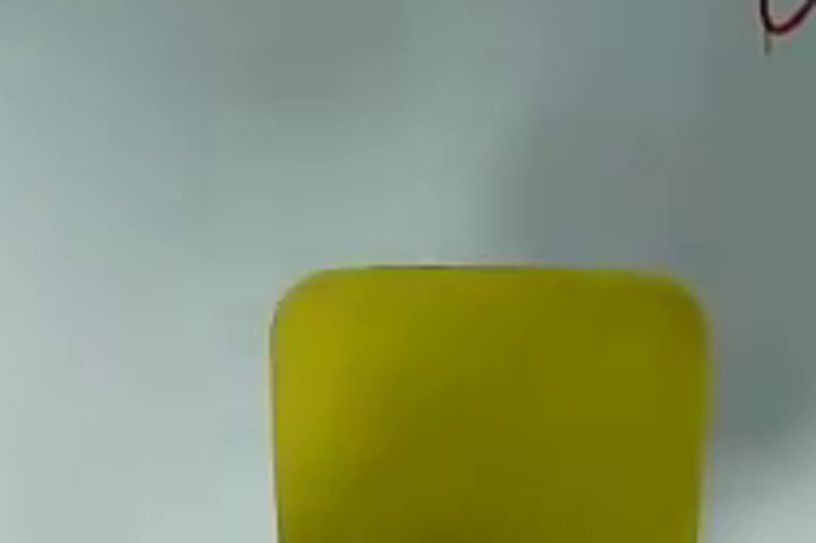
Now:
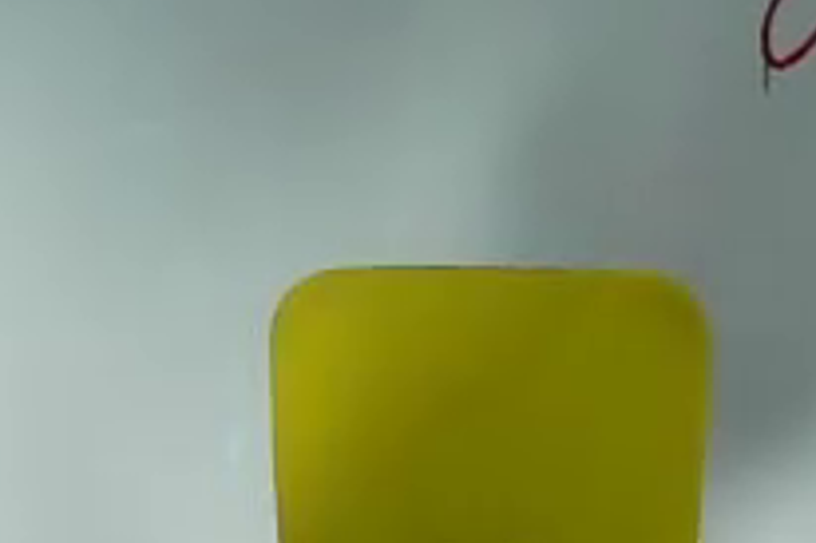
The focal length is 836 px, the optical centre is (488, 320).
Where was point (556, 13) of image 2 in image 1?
[561, 2]
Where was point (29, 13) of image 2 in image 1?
[39, 23]
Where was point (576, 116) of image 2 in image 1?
[586, 99]
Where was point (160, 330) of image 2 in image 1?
[183, 325]
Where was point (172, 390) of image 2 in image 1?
[197, 383]
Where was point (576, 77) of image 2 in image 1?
[584, 61]
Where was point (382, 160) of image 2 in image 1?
[398, 149]
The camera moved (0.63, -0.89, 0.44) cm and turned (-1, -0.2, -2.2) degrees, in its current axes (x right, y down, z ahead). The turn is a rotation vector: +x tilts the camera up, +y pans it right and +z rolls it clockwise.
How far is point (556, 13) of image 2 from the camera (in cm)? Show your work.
Same point in image 1: (561, 2)
Lens distortion: too large to triangulate
Depth by eye: about 21.0 cm
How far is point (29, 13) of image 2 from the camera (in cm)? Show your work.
Same point in image 1: (39, 23)
Lens distortion: too large to triangulate
Depth by eye: about 24.5 cm
